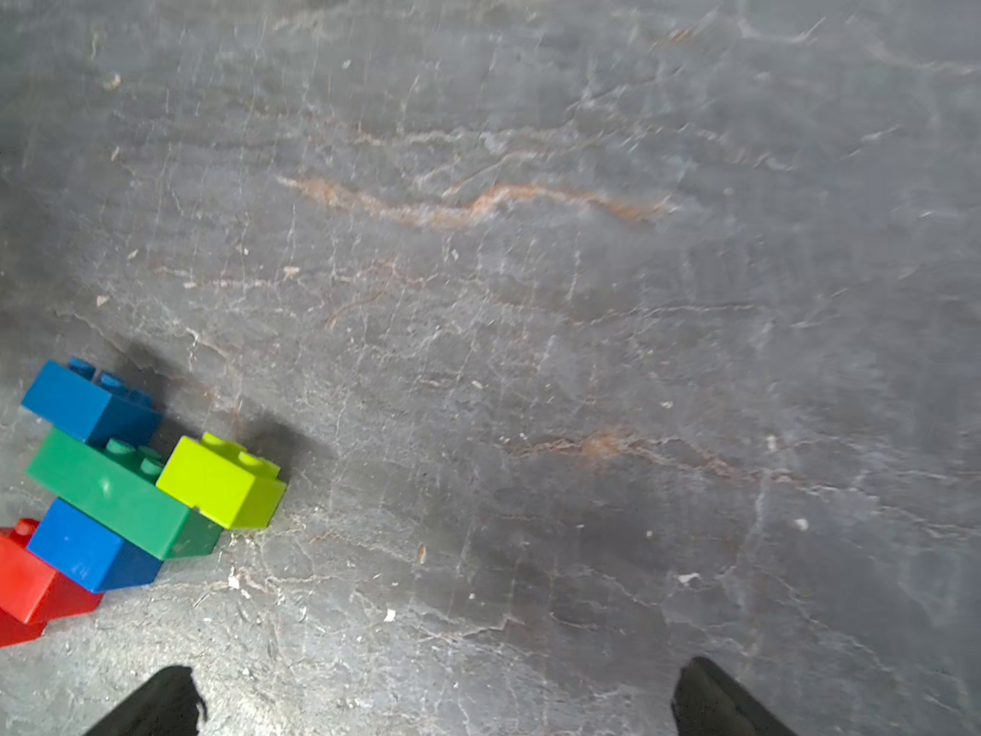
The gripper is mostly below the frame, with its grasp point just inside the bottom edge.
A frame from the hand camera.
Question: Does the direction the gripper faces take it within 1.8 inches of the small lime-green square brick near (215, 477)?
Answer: No

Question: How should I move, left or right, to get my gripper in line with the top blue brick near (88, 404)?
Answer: Left

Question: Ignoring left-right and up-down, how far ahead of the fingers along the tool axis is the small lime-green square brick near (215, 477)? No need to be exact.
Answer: Roughly 8 centimetres

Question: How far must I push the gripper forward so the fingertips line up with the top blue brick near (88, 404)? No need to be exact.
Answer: Roughly 10 centimetres

